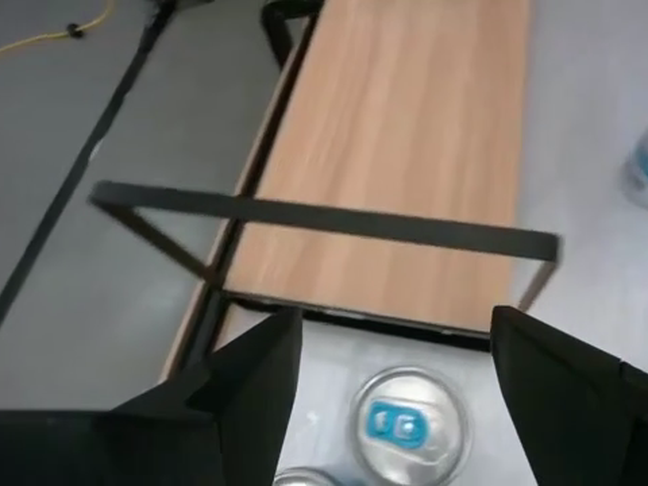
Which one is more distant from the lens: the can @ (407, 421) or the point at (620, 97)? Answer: point at (620, 97)
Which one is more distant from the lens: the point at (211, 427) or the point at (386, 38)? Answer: point at (386, 38)
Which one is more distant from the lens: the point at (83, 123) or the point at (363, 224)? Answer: point at (83, 123)
